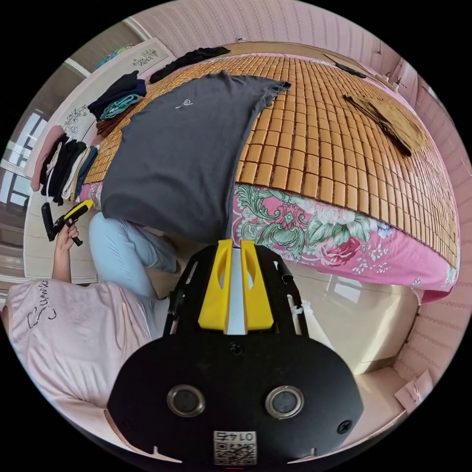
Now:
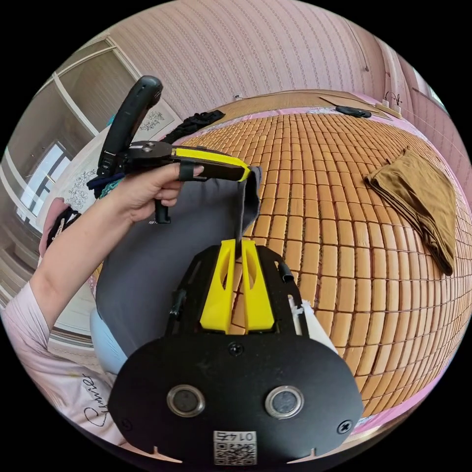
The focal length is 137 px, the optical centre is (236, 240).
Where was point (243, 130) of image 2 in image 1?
[254, 61]
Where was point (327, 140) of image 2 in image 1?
[322, 77]
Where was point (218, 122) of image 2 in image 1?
[225, 55]
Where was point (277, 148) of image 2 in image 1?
[285, 73]
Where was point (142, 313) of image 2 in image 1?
[179, 152]
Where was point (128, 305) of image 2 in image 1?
[159, 157]
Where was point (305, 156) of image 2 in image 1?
[305, 79]
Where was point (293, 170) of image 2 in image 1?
[297, 83]
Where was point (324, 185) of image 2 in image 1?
[317, 92]
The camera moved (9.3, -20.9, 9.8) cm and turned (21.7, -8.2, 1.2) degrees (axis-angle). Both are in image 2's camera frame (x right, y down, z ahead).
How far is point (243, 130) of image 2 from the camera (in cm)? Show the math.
Match in image 1: (254, 61)
Lens distortion: too large to triangulate
Depth ≈ 41.8 cm
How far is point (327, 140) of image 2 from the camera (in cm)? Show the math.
Match in image 1: (322, 77)
Lens distortion: too large to triangulate
Depth ≈ 24.7 cm
